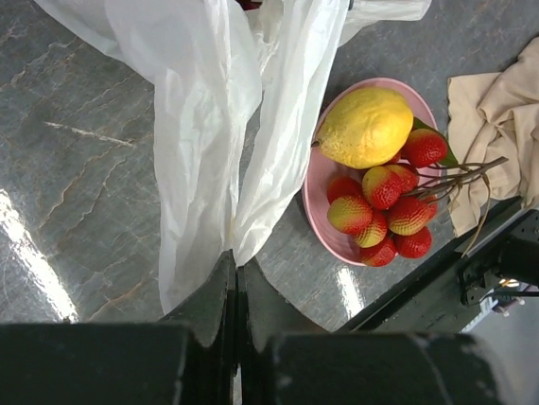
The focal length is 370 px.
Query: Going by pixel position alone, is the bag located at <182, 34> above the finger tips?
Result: yes
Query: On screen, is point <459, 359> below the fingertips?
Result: yes
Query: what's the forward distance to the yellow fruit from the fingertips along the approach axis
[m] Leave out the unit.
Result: 0.178
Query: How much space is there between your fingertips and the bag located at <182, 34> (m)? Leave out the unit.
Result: 0.096
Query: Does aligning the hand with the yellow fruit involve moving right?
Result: yes
